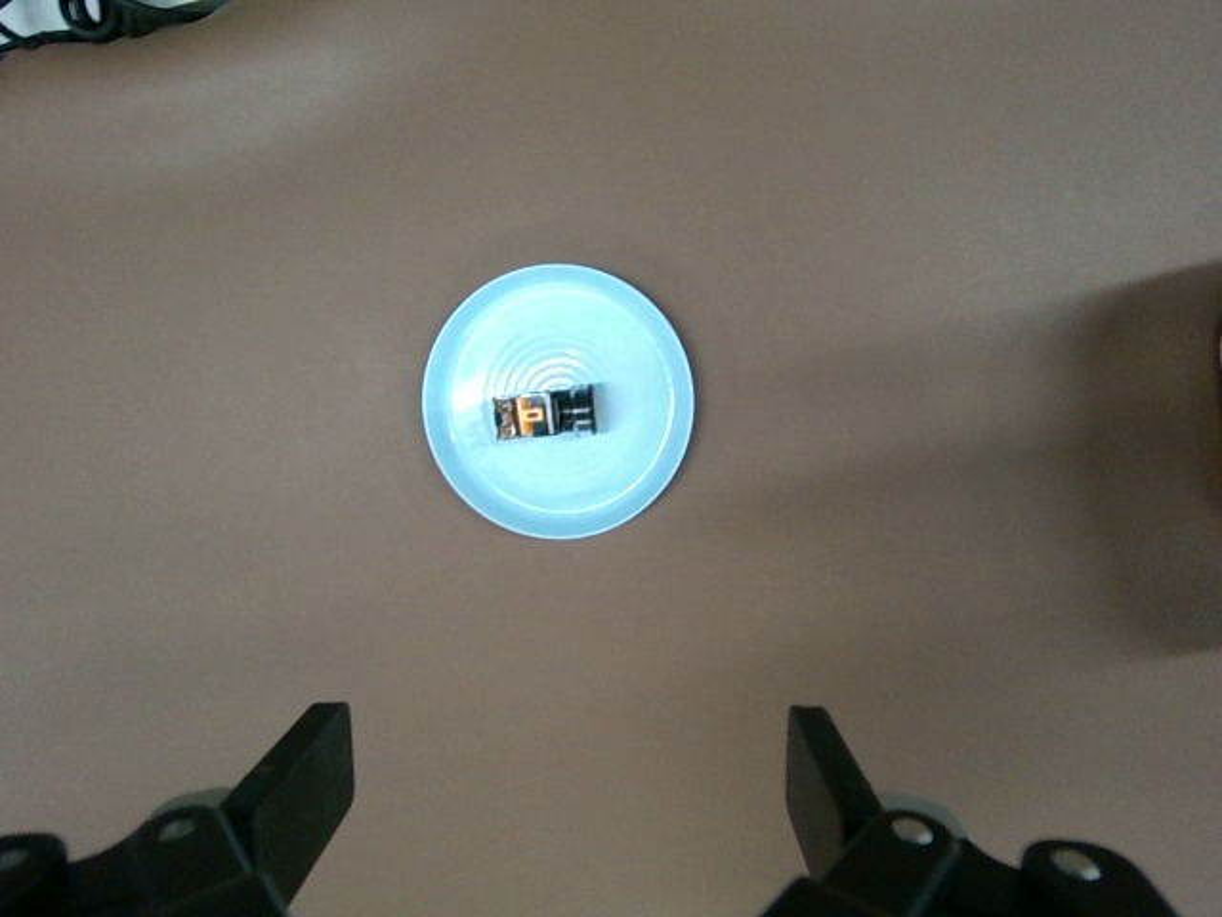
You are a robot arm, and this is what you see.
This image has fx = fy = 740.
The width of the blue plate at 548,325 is 18.6 cm.
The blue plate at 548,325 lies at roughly 50.6 cm from the camera.
